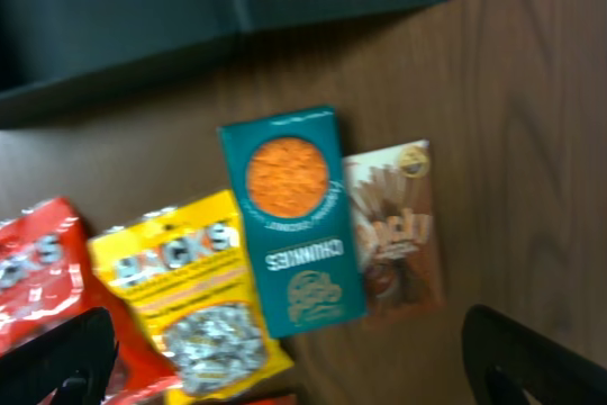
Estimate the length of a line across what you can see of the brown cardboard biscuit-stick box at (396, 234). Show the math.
Real size ≈ 14.5 cm
Endpoints: (385, 149), (408, 314)
Size in pixels = √((408 - 385)² + (314 - 149)²) = 167 px
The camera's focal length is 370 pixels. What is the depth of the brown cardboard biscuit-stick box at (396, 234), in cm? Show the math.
Distance = focal length · real size / size in pixels = 370 · 14.5 / 167 = 32.1 cm
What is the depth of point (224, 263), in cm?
27.7
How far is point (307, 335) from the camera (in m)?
0.328
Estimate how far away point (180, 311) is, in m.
0.272
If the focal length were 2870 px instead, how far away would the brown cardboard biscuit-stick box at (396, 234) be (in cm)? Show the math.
Distance = focal length · real size / size in pixels = 2870 · 14.5 / 167 = 249.2 cm
